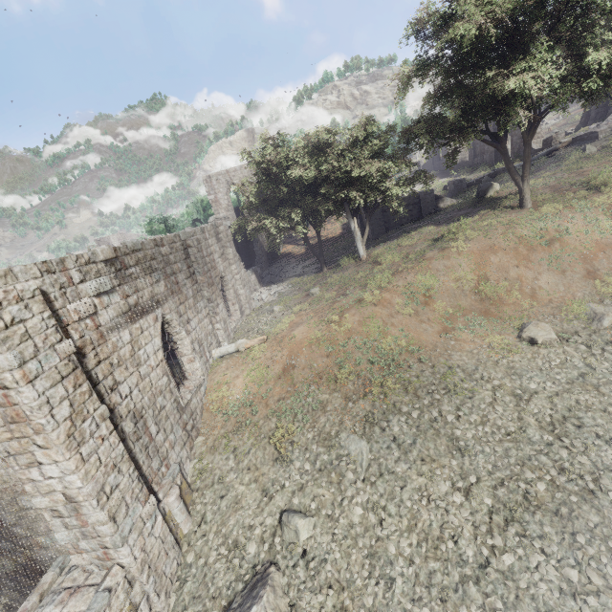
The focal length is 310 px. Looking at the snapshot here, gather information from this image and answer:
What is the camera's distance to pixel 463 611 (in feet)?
20.9

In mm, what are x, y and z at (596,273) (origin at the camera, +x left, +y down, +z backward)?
(-12997, -1477, -13703)

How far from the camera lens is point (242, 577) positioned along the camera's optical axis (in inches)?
314

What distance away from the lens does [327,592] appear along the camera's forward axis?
285 inches

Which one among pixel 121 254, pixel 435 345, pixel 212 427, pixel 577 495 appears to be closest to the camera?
pixel 577 495

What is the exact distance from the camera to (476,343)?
12.5m

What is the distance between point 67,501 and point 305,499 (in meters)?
5.85

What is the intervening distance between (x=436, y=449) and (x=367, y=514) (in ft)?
9.06

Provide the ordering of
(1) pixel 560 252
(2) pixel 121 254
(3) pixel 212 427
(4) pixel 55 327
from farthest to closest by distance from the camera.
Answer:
1. (1) pixel 560 252
2. (3) pixel 212 427
3. (2) pixel 121 254
4. (4) pixel 55 327

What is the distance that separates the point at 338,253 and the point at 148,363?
21820 mm

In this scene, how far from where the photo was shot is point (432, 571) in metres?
7.02

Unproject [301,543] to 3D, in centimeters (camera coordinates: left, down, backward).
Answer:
(11, 630, -812)

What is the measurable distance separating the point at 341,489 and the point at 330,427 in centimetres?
196

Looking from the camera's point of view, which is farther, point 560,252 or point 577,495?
point 560,252

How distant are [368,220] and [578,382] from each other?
559 inches

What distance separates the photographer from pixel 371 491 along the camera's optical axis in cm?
869

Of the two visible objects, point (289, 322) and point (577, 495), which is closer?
point (577, 495)

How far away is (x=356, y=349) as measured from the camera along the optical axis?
40.7ft

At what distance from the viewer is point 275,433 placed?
10.6 metres

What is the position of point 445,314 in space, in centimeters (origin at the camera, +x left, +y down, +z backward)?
(-627, 37, -1379)

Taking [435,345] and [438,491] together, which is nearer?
[438,491]

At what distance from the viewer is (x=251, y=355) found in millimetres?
13367

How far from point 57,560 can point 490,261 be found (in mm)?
18736
